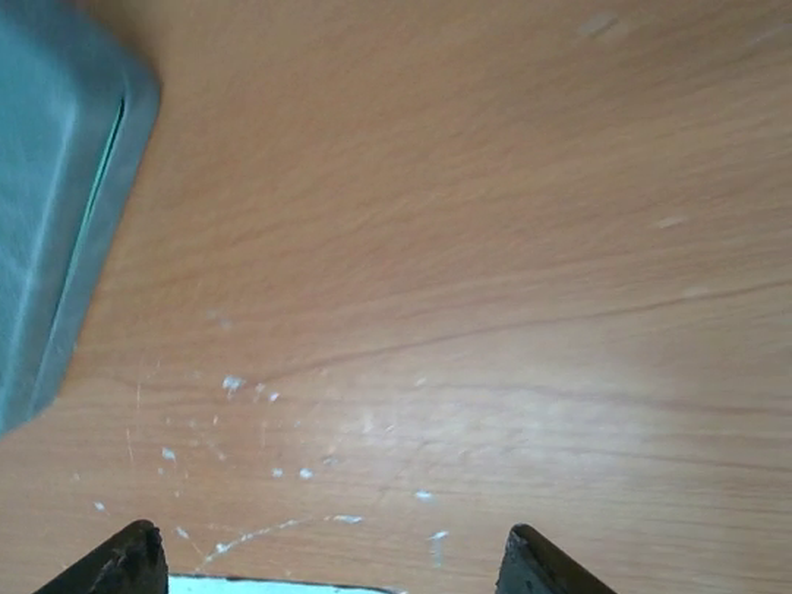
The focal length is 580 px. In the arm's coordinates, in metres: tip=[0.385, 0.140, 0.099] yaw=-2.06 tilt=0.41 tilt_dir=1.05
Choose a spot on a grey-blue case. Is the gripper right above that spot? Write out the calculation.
Grey-blue case: at (19, 113)
Going straight down, the gripper lands at: (453, 331)
Offset right in the image ≈ -0.109 m
Offset up in the image ≈ 0.061 m
Image right, in the arm's axes = (cos(yaw), sin(yaw)) = (cos(-2.06), sin(-2.06)) = (-0.470, -0.883)
Image up, in the arm's axes = (-sin(yaw), cos(yaw)) = (0.883, -0.470)
Move = offset right × image right + offset up × image up = -0.109 × (-0.470, -0.883) + 0.061 × (0.883, -0.470) = (0.105, 0.068) m
New position = tip + move = (0.385, 0.140) + (0.105, 0.068) = (0.490, 0.208) m
Length of the move = √(0.105² + 0.068²) = 0.125 m
Lined up (within 0.02 m)? 0.125 ≥ 0.02, so no
